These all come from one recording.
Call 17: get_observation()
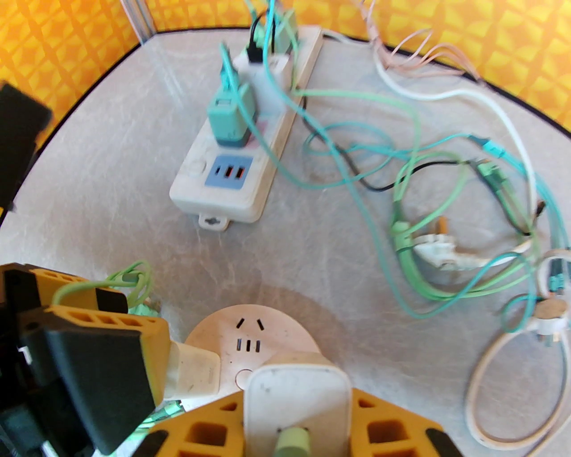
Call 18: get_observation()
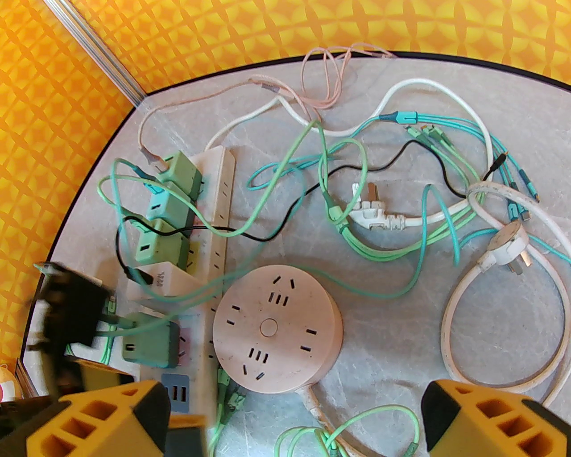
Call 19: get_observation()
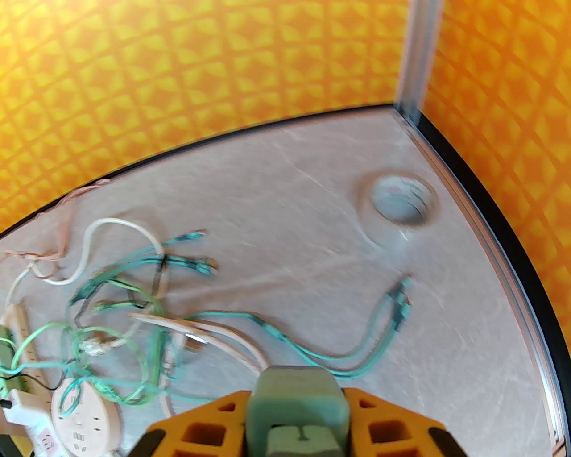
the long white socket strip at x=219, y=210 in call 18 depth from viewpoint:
12 in
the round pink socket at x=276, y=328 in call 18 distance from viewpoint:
8 in
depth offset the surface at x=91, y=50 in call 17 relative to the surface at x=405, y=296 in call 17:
8 in
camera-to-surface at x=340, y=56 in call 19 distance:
16 in
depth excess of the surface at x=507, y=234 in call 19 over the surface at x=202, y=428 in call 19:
11 in
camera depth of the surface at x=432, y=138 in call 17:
10 in
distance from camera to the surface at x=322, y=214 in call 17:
10 in
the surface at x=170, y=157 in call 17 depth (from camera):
12 in
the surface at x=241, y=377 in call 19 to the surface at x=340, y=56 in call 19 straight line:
18 in
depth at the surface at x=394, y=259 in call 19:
13 in
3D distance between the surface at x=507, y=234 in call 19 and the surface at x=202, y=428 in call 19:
18 in
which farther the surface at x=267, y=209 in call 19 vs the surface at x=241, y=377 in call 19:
The surface at x=267, y=209 in call 19
